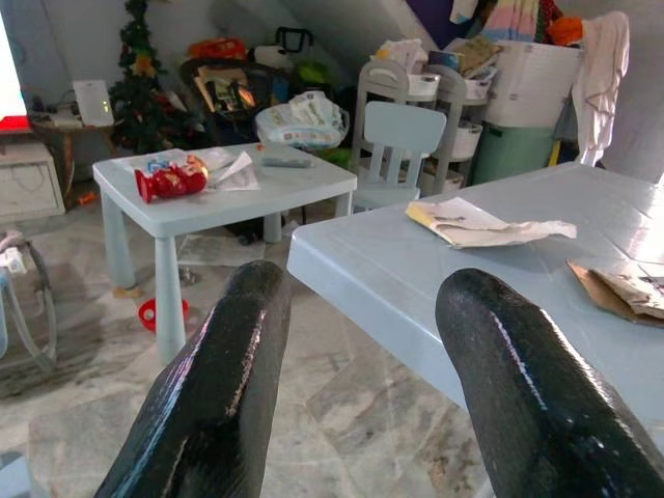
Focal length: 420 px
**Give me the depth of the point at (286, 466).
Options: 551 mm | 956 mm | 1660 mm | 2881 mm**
956 mm

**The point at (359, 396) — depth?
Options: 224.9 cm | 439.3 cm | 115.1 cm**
115.1 cm

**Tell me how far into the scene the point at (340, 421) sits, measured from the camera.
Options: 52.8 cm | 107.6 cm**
107.6 cm

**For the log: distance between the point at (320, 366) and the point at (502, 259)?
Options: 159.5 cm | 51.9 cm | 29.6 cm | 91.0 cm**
91.0 cm

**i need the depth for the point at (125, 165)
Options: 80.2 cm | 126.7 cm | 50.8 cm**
126.7 cm

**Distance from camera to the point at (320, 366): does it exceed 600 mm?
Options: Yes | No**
Yes

